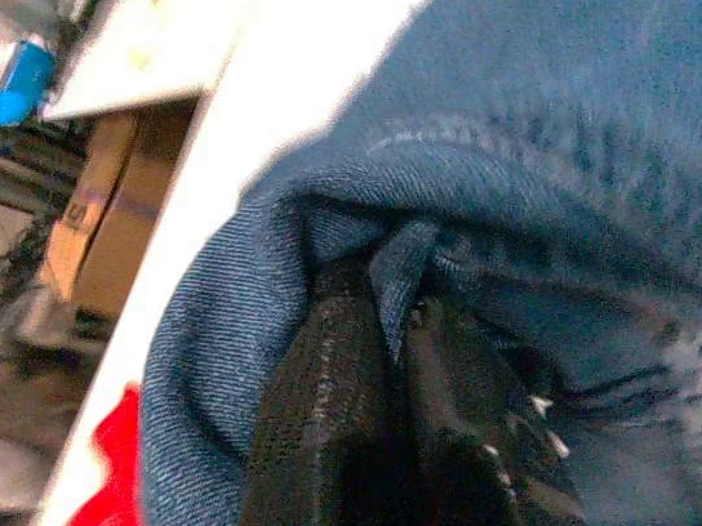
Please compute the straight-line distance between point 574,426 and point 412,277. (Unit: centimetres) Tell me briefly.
The distance of point 574,426 from point 412,277 is about 5.4 centimetres.
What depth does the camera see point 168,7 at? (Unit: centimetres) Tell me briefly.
The camera is separated from point 168,7 by 71.8 centimetres.
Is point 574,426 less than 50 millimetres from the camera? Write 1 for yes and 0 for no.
0
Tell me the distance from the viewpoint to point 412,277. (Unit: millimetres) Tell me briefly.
Point 412,277 has a depth from the camera of 86 millimetres.
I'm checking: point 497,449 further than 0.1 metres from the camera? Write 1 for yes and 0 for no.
0
